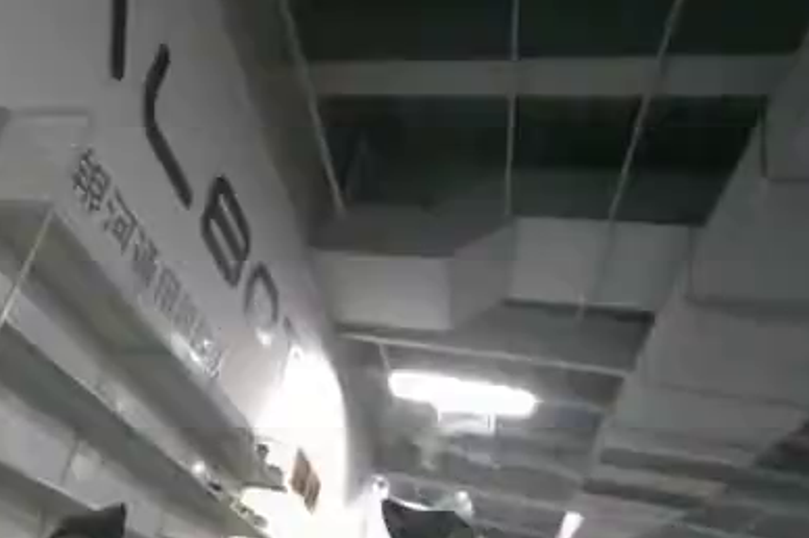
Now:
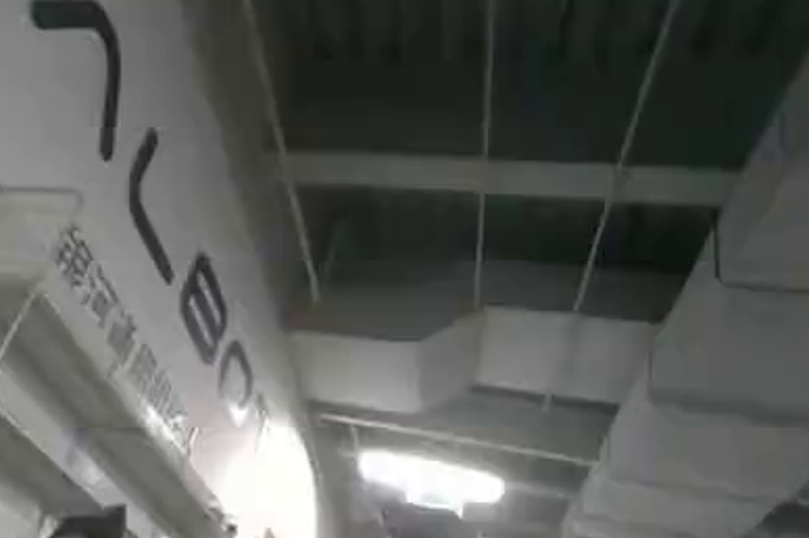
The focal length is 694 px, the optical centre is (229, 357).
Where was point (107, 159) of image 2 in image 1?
[118, 78]
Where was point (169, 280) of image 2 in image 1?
[189, 202]
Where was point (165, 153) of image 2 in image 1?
[179, 70]
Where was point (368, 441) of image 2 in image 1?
[397, 359]
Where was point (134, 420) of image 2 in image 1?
[161, 345]
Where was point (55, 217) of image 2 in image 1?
[69, 141]
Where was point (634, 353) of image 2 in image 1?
[673, 258]
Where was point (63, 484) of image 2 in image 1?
[94, 408]
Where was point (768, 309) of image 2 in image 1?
out of view
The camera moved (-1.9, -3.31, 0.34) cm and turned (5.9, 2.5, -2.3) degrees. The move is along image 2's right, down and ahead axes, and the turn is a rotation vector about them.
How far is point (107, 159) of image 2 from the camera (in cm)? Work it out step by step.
Match in image 1: (118, 78)
Lens distortion: small
With the camera's turn undone = (118, 78) rotated by (-5.9, -2.5, 2.3) degrees = (101, 152)
Shift in y = 152 - 159 = -7 px, too small to triangulate
Depth by eye: about 268.9 cm
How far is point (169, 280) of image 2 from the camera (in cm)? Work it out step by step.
Match in image 1: (189, 202)
Lens distortion: small
With the camera's turn undone = (189, 202) rotated by (-5.9, -2.5, 2.3) degrees = (164, 273)
Shift in y = 273 - 280 = -7 px, too small to triangulate
Depth by eye: about 335.6 cm
